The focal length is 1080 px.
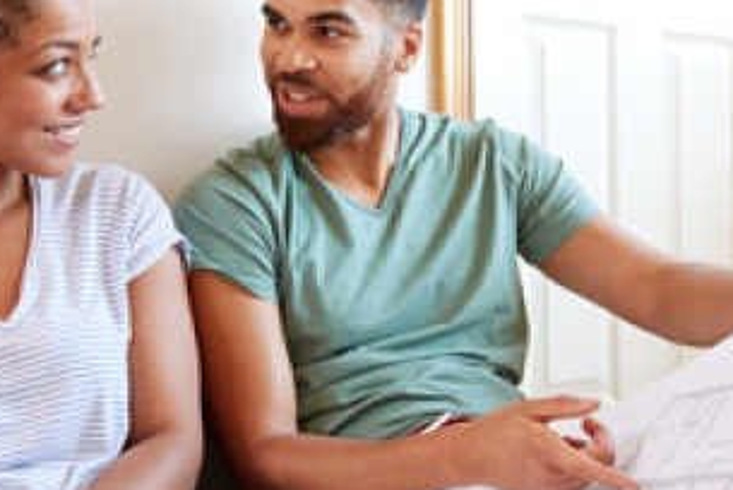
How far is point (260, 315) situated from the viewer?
3.39 ft

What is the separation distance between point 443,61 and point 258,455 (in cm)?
68

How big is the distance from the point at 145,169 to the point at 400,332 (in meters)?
0.35

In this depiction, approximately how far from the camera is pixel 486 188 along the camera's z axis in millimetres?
1224

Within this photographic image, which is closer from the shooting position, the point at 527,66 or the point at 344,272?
the point at 344,272

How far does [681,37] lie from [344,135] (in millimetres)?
789

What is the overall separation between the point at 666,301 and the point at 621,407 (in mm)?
330

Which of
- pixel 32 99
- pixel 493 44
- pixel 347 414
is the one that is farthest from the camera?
pixel 493 44

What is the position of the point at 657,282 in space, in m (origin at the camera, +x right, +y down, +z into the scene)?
(0.32, 0.04, 1.16)

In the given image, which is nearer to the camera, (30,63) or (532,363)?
(30,63)

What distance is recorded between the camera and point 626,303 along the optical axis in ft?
3.94

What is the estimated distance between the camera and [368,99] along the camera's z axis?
1.16 metres

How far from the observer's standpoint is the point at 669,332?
1.15 meters

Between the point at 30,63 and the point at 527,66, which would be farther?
the point at 527,66

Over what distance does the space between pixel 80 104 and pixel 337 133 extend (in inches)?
12.6

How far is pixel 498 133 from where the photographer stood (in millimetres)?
1269

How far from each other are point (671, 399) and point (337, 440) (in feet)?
0.96

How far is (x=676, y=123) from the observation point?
5.63 ft

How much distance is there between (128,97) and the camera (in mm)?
1220

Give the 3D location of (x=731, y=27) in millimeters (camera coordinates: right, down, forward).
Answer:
(606, -360, 1781)

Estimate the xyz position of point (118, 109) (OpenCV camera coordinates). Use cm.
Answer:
(-27, -15, 122)

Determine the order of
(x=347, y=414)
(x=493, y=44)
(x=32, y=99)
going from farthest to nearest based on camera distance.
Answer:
1. (x=493, y=44)
2. (x=347, y=414)
3. (x=32, y=99)

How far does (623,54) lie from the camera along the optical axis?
1638 millimetres
